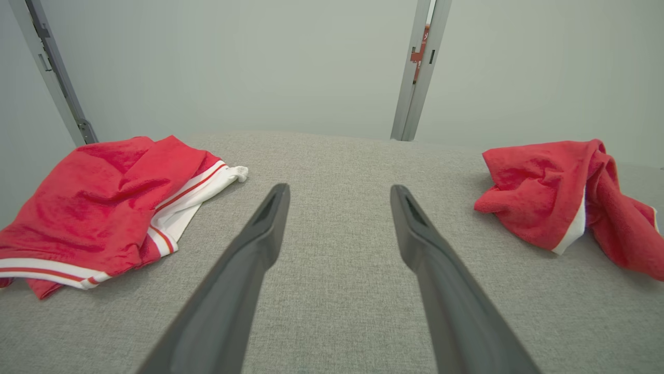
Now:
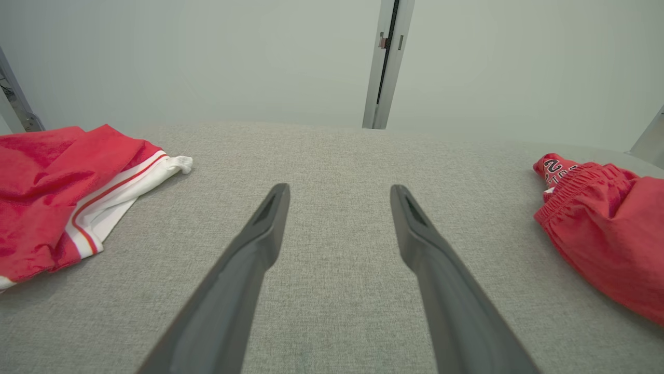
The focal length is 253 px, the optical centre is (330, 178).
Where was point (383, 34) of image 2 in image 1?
[415, 49]
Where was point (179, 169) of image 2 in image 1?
[237, 178]
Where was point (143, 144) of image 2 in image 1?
[205, 154]
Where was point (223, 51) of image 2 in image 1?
[261, 65]
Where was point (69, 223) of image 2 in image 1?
[149, 225]
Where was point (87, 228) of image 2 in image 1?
[162, 229]
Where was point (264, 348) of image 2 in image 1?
[329, 344]
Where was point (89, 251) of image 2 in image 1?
[167, 250]
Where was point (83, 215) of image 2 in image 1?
[157, 217]
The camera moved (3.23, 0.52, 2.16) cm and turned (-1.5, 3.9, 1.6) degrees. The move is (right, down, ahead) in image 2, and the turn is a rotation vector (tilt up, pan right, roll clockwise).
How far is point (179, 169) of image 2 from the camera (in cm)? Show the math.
Same point in image 1: (237, 178)
Lens distortion: small
Corrected for the turn = (237, 178) rotated by (1.5, -3.9, -1.6) degrees = (217, 174)
Disparity in x = 217 − 179 = 38 px
Pixels from centre = 217 − 330 = -113 px
Depth = (focal length × move right − pixels from centre × move ahead) / disparity = (253 × 3.23 − (-113) × 2.16) / 38 = (817.19 − (-244.08)) / 38 = 1061.27 / 38 = 27.9 cm
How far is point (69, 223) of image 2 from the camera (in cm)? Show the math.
Same point in image 1: (149, 225)
Lens distortion: too large to triangulate
Depth ≈ 20.0 cm
